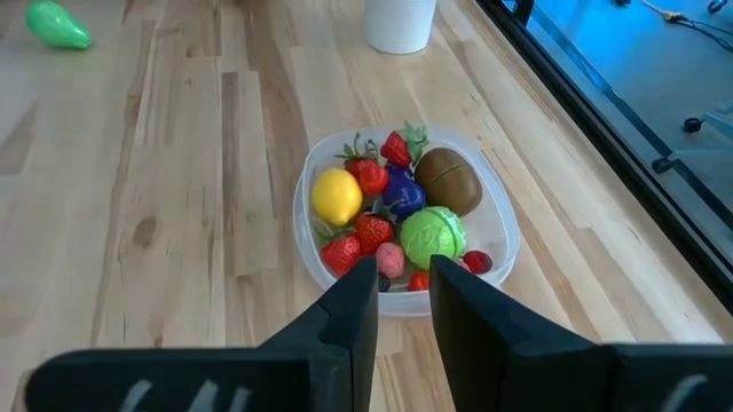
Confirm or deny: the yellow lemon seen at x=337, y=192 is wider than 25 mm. Yes.
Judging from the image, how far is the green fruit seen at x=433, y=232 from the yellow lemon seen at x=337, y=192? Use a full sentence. The segment joining the green fruit seen at x=433, y=232 and the yellow lemon seen at x=337, y=192 has a length of 0.084 m.
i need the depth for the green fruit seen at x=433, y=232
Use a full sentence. The green fruit seen at x=433, y=232 is at a depth of 0.290 m.
